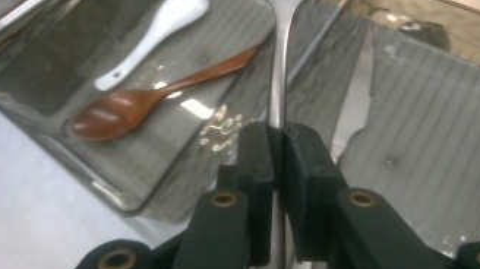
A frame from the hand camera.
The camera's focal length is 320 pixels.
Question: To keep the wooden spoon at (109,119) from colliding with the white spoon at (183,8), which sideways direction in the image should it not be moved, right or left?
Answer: Right

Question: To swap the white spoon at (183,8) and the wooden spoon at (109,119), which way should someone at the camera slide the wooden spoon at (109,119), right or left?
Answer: Right

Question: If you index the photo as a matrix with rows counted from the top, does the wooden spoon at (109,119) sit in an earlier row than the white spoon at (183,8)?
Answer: No

